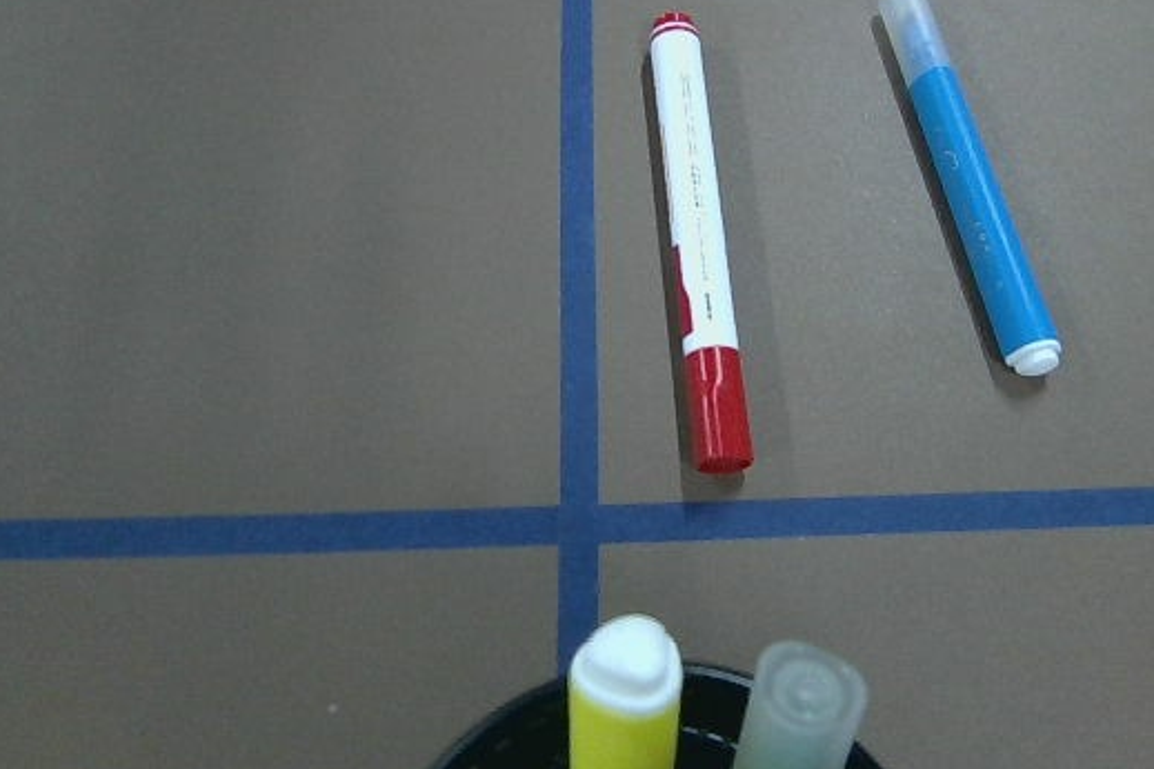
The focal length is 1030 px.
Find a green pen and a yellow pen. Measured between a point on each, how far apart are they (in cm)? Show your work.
Green pen: at (794, 736), depth ≈ 16.9 cm
Yellow pen: at (623, 725), depth ≈ 16.9 cm
Difference in the image plane ≈ 2.8 cm
Depth difference = 16.9 − 16.9 = 0.0 cm
Distance = √(difference in the image plane² + depth difference²) = √(2.8² + 0.0²) = 2.8 cm
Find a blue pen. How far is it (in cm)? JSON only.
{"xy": [972, 210], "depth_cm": 29.3}
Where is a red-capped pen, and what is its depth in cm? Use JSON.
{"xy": [697, 258], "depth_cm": 28.3}
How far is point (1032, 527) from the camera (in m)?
0.265
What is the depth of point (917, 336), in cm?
28.7
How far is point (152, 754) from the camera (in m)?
0.237
